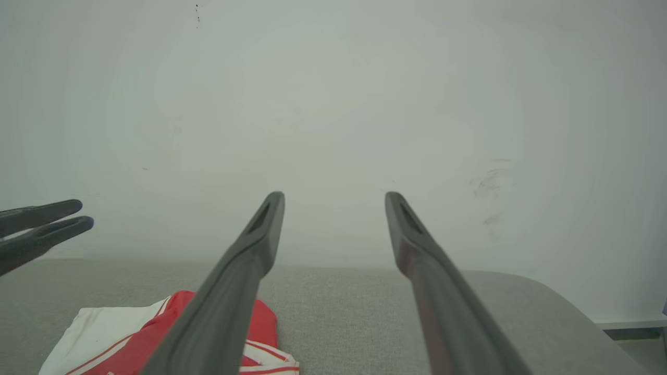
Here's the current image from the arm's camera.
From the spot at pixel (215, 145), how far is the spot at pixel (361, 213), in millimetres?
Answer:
Just about 397 mm.
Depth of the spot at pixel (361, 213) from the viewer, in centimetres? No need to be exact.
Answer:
That's 63 cm.
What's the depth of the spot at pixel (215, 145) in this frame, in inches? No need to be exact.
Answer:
25 in or so.
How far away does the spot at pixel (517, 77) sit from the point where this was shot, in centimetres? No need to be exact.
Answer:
The camera is 53 cm from the spot at pixel (517, 77).
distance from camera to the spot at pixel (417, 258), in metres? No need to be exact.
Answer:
Roughly 0.08 m.
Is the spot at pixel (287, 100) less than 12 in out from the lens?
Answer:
No
